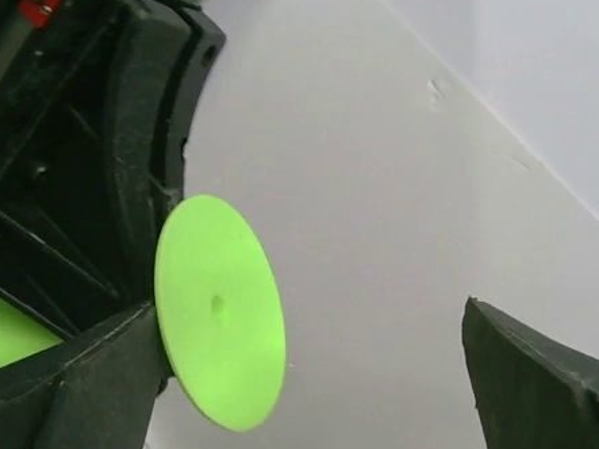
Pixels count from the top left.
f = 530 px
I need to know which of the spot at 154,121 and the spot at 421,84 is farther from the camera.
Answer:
The spot at 421,84.
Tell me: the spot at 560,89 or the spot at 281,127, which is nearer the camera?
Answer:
The spot at 560,89.
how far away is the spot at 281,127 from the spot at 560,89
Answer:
Around 0.317 m.
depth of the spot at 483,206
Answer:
Around 0.532 m.
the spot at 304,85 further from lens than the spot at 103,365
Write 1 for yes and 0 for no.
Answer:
1
